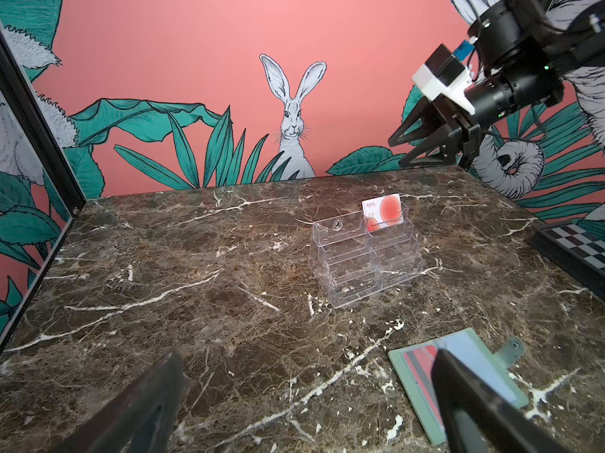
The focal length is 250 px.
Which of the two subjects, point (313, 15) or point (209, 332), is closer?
point (209, 332)

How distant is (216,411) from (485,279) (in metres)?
0.517

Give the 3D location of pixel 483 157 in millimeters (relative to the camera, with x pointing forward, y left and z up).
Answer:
(886, -638, 230)

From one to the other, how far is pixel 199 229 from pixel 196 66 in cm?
32.9

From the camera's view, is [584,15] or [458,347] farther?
[458,347]

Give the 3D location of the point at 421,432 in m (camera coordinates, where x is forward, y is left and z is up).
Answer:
(0.313, -0.144, -0.232)

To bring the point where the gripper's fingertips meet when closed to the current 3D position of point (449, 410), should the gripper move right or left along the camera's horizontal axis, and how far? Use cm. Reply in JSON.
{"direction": "right", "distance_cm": 4.9}

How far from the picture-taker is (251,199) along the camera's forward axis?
0.642 metres

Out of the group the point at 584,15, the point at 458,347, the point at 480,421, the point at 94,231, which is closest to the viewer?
the point at 480,421

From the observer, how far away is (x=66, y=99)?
1.658 ft

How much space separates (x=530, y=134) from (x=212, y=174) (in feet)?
3.054

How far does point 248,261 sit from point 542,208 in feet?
2.799

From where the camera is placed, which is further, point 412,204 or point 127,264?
point 412,204

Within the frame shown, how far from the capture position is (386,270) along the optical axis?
488mm

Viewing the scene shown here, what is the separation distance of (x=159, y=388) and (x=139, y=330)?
1.197 ft

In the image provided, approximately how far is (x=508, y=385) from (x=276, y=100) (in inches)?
26.45

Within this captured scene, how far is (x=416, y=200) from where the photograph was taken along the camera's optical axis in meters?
0.699

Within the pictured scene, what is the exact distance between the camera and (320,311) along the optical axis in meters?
0.427

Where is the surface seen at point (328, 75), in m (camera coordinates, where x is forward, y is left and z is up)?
(0.637, -0.066, 0.360)

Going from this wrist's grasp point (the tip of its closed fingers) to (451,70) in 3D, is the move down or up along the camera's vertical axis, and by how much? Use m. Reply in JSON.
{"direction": "up", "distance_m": 0.217}

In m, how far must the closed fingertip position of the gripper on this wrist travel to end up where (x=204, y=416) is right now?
0.293

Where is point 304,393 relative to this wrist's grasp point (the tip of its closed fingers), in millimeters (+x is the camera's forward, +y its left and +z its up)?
(239, -3, -153)

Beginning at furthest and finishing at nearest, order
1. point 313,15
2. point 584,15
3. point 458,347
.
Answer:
1. point 313,15
2. point 458,347
3. point 584,15

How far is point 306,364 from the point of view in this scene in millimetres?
362

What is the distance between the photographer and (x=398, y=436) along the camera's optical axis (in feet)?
1.012

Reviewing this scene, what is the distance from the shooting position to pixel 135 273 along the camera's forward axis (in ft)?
1.485

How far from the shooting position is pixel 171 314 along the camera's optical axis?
40.1cm
